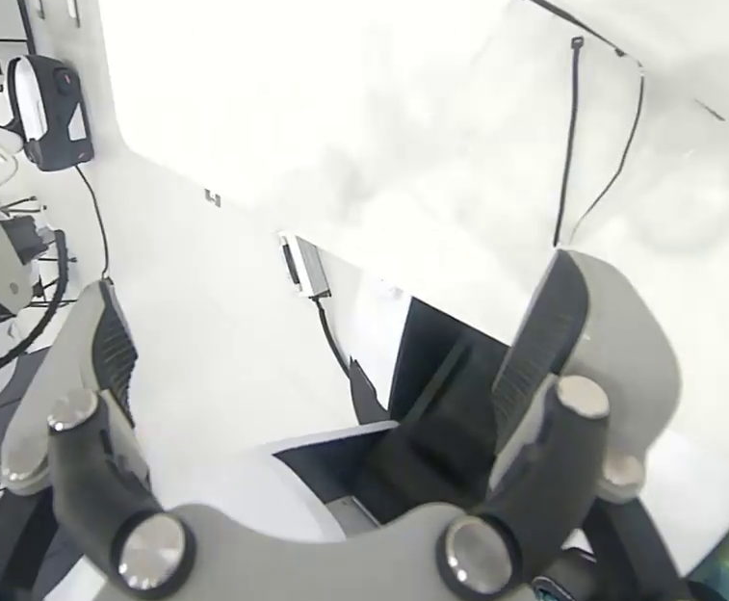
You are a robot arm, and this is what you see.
the spot at pixel 722,482 compared to the spot at pixel 308,48, nearer: spot at pixel 308,48
distance between the spot at pixel 293,501 and the spot at pixel 15,558 (millimetres): 361
the spot at pixel 602,141 camera distance (millimetres): 207
the spot at pixel 196,114 distance from lens (millimetres): 429
the spot at pixel 196,114 ↔ the spot at pixel 308,48 distance (millimetres): 192
the spot at pixel 293,501 range from camera (millimetres): 402
camera proximity the spot at pixel 15,558 vs the spot at pixel 495,25: spot at pixel 15,558
est. distance the spot at pixel 495,25 to the spot at pixel 722,482 (millimetres): 575
